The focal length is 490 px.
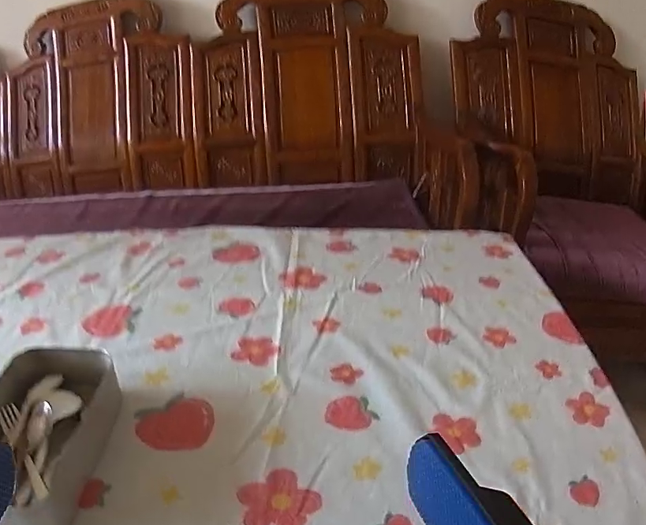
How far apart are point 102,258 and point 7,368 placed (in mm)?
372

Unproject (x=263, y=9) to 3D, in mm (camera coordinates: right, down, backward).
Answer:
(-142, -782, -1349)

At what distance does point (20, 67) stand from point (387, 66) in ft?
4.127

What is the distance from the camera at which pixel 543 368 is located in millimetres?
532

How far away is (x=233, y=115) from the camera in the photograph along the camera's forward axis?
1.436 meters

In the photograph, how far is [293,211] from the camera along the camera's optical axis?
1.257 metres

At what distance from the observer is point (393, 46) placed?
4.519ft

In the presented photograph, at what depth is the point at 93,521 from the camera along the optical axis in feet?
1.074

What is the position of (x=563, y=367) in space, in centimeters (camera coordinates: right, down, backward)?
(29.9, 11.7, -53.2)

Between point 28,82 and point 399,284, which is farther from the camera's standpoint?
point 28,82

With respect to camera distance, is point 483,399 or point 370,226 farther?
point 370,226

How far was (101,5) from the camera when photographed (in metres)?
1.328

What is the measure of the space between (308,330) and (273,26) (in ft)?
3.696

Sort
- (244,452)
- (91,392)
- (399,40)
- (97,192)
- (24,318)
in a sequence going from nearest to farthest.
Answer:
(244,452)
(91,392)
(24,318)
(399,40)
(97,192)

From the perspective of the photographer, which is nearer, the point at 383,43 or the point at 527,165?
the point at 527,165

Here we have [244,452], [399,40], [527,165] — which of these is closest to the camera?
[244,452]

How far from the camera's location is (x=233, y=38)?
138.6cm

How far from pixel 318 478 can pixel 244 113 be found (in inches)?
49.11

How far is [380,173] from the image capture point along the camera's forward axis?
1.471 m

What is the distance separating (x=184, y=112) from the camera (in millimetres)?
1432

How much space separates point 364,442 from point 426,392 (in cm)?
10.0

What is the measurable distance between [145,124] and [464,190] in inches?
40.51

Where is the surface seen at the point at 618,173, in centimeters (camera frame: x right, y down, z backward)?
(102.1, -31.5, -141.1)
